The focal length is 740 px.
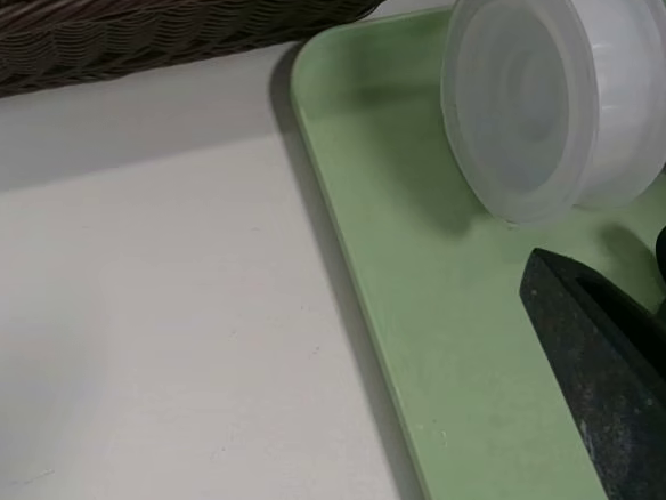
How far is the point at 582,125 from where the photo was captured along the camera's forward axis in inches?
11.07

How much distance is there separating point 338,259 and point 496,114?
9.0cm

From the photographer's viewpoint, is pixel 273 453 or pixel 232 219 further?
pixel 232 219

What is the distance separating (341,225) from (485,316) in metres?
0.07

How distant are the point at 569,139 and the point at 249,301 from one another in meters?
0.14

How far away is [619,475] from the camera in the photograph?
0.10 m

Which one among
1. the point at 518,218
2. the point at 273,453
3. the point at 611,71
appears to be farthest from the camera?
the point at 518,218

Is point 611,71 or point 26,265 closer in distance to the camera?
point 611,71

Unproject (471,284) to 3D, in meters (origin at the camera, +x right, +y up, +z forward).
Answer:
(0.060, -0.016, 0.346)

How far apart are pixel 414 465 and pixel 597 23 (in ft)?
0.58

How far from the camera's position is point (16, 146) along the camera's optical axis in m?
0.33

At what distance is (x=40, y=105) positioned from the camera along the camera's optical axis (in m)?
0.34

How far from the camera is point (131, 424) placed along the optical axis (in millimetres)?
293

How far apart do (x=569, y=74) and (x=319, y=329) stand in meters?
0.14

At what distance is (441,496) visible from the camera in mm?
306

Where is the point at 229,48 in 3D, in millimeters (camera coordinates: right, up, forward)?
(-51, 98, 362)

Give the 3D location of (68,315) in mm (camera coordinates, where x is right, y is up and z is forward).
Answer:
(-114, -28, 304)

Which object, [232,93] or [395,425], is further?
[232,93]

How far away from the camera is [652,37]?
0.28m

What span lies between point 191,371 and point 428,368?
102 millimetres

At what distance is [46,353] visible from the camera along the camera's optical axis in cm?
29.6

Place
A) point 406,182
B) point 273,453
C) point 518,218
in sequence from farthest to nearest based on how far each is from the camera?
point 406,182 → point 518,218 → point 273,453

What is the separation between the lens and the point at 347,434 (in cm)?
31.0
